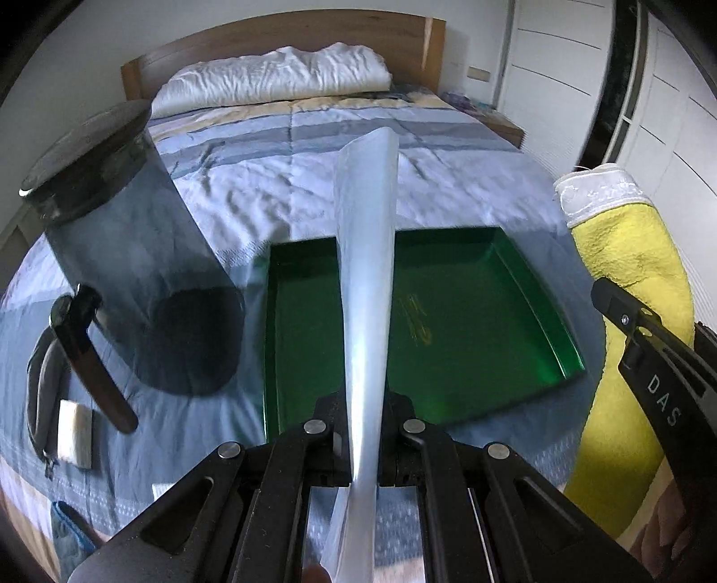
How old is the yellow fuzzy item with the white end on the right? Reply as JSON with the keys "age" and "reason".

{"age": null, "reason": "The photo doesn't show how old it is, so I can't tell."}

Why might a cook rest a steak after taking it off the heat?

To help it keep its juices

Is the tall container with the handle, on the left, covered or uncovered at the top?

Covered, with a dark lid

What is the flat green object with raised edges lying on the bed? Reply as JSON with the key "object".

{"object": "tray"}

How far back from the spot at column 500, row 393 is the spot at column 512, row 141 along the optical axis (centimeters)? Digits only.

101.5

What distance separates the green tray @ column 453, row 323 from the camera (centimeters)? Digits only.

29.2

